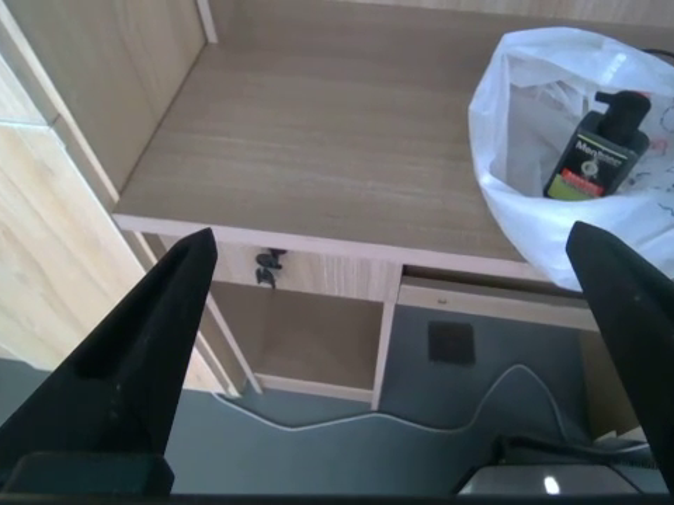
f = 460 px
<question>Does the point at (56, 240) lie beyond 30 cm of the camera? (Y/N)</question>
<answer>Y.</answer>
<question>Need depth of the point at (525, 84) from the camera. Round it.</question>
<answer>55 cm.</answer>
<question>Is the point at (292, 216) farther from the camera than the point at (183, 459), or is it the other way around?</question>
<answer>The point at (183, 459).</answer>
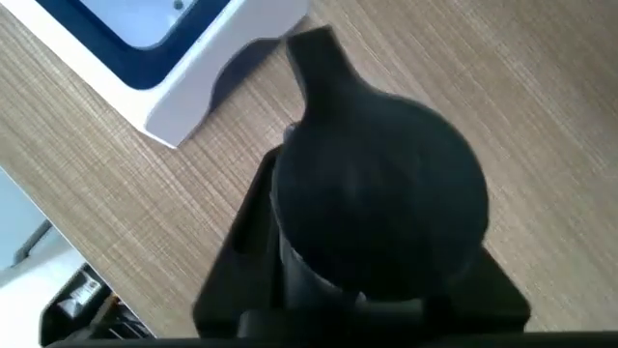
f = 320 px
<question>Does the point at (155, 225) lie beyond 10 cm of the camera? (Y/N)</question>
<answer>Y.</answer>
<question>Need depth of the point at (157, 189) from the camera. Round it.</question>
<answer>17 cm.</answer>
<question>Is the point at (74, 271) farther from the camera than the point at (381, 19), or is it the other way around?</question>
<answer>The point at (74, 271).</answer>
